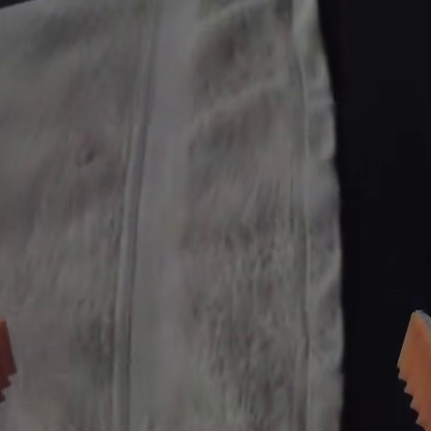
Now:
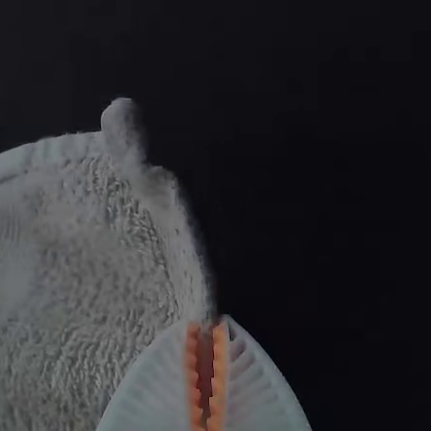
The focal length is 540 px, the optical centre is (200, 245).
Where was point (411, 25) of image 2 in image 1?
out of view
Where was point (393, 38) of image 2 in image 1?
out of view
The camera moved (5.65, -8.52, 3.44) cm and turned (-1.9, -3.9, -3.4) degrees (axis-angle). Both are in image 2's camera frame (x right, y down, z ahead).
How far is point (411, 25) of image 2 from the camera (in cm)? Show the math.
Same point in image 1: out of view, so can't triangulate
Estimated depth ≈ 19.8 cm
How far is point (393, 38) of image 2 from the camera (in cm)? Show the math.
Same point in image 1: out of view, so can't triangulate
Estimated depth ≈ 19.9 cm
